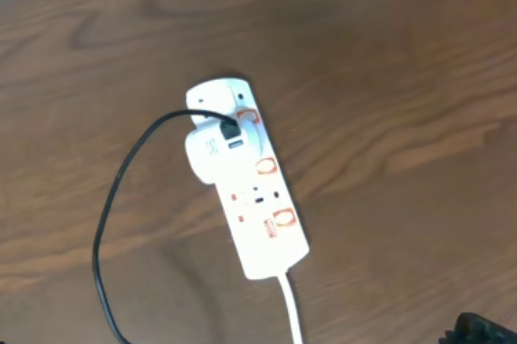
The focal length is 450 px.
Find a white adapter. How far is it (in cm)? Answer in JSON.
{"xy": [233, 161], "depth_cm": 41.0}
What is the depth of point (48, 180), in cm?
48.9
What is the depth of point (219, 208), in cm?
46.1
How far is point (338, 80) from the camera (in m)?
0.47
